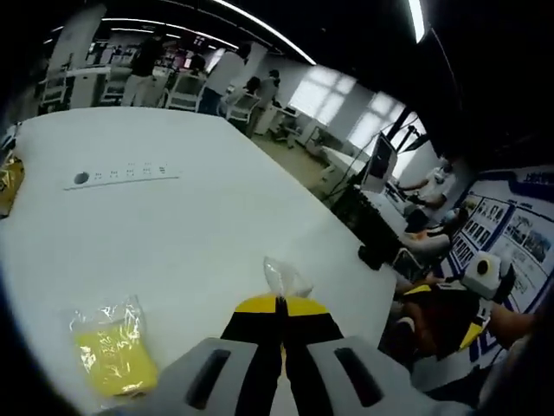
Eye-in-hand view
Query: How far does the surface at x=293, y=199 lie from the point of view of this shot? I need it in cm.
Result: 57.5
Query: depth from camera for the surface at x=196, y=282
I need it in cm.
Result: 23.2
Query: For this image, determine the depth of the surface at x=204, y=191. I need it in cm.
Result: 39.9
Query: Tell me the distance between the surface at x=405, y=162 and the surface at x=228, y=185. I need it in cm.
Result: 448.8
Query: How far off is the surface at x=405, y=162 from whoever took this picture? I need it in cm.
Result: 353.3
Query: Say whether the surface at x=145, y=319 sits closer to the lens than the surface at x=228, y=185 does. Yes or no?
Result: yes
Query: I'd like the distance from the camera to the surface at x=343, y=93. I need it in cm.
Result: 408.5
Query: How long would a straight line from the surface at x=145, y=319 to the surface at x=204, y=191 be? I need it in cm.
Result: 30.7
